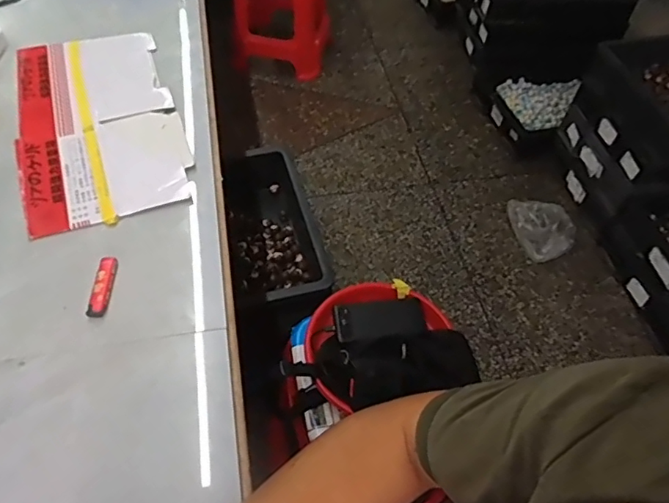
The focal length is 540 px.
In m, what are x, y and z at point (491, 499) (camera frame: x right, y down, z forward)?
(0.112, 0.176, 0.383)

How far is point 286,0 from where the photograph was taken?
2.053m

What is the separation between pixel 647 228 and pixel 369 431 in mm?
1256

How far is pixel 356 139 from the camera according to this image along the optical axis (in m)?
1.868

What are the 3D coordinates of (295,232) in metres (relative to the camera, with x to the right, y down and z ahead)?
(-0.088, -0.043, 1.205)

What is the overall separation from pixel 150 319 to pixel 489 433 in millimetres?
389

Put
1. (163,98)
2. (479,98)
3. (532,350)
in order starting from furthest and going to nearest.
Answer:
(479,98)
(532,350)
(163,98)

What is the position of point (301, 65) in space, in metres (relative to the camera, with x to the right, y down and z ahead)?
(-0.123, -0.697, 2.013)

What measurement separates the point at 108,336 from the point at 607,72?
1.396m

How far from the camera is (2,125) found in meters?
0.767

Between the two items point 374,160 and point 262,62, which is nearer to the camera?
point 374,160

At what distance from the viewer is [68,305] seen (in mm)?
612

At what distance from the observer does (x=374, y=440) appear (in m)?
0.479

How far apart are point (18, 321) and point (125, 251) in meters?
0.137

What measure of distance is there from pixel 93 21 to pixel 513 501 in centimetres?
99.0

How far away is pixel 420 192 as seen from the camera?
1.728 meters

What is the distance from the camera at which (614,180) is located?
1522mm

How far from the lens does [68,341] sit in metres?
0.583

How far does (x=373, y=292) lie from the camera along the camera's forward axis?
3.144 feet

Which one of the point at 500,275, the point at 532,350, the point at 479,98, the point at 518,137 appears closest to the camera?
the point at 532,350

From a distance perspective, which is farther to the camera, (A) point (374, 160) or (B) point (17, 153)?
(A) point (374, 160)

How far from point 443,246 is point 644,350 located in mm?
590

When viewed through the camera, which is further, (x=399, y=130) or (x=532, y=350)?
(x=399, y=130)
